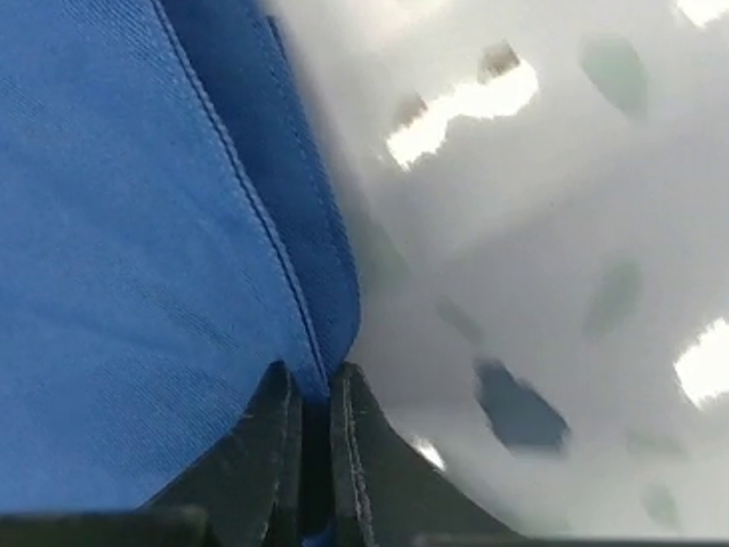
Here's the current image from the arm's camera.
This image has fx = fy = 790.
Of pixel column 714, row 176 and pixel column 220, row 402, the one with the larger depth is pixel column 220, row 402.
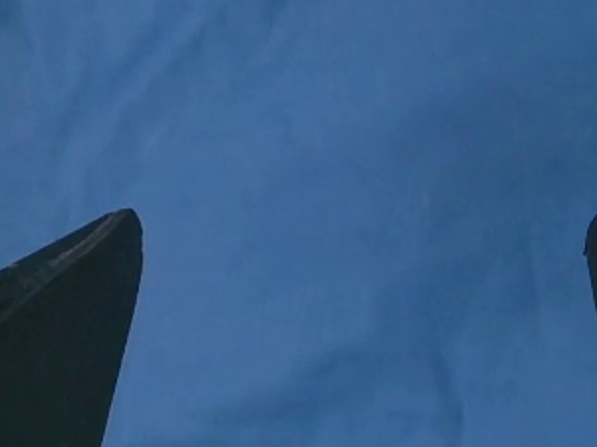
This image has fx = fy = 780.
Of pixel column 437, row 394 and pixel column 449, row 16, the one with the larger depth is pixel column 437, row 394.
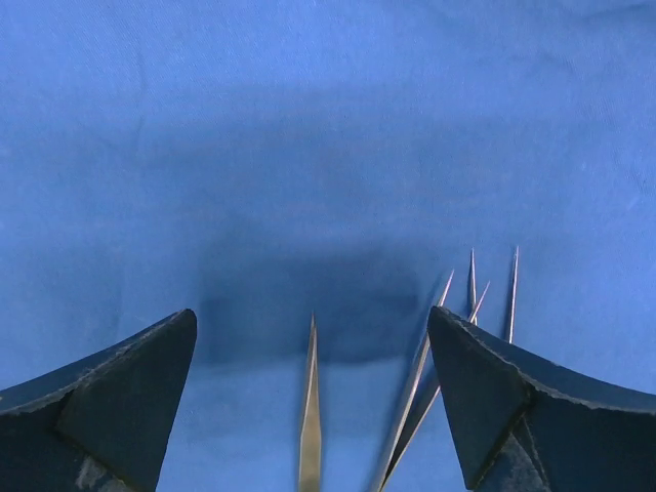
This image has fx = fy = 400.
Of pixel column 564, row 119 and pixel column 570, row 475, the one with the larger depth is pixel column 564, row 119.
